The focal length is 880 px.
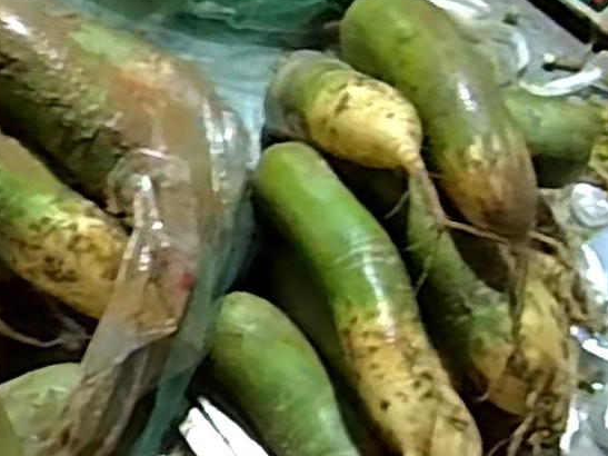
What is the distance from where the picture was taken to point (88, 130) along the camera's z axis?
60.9cm

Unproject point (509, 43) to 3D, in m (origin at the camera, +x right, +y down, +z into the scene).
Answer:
(0.211, -0.189, 0.988)

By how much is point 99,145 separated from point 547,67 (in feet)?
1.75

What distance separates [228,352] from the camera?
608 mm

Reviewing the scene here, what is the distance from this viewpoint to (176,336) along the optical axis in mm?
580

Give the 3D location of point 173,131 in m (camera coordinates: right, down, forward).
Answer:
(-0.100, -0.072, 0.671)

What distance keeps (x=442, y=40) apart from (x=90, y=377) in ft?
1.13

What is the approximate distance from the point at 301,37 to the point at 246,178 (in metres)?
0.28

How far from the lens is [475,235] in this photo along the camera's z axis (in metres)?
0.62

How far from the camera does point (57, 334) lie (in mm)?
601

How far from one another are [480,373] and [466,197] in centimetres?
11.9

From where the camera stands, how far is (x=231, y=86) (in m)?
0.91

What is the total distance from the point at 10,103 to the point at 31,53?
40 millimetres

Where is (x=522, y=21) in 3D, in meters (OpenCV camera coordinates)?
(0.235, -0.222, 1.037)

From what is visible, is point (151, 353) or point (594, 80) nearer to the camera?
point (151, 353)

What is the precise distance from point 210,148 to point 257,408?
0.21 metres

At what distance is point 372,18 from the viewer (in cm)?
71.6

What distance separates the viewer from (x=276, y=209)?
651 millimetres

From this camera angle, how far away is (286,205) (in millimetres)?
639
